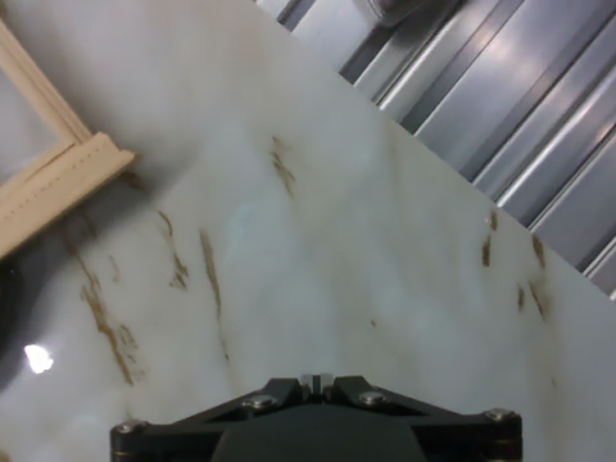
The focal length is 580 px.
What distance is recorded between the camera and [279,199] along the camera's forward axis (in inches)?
11.80

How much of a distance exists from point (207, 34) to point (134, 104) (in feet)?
0.167

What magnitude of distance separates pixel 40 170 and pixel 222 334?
0.410 feet

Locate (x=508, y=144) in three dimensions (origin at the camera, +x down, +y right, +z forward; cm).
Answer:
(-4.4, 10.3, 29.4)

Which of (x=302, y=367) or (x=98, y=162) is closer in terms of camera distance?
(x=98, y=162)

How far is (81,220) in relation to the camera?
0.304m

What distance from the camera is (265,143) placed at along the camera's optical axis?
296 millimetres

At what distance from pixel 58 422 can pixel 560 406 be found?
10.65 inches

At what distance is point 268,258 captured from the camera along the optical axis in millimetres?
304

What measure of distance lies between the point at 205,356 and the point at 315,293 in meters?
0.068

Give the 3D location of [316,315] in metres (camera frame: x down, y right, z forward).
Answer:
(0.045, 0.004, 0.307)

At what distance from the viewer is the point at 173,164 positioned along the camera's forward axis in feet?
0.980

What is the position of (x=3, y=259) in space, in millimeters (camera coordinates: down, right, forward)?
(14, -152, 296)

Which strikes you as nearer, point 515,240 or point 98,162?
point 98,162

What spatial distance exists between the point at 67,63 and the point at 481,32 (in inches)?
8.15

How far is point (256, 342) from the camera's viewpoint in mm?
310

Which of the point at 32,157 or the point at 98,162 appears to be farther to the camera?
the point at 32,157

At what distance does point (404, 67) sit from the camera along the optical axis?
0.953 ft

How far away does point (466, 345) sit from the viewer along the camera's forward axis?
308 mm

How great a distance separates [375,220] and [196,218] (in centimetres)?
9.3

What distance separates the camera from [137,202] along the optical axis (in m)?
0.302
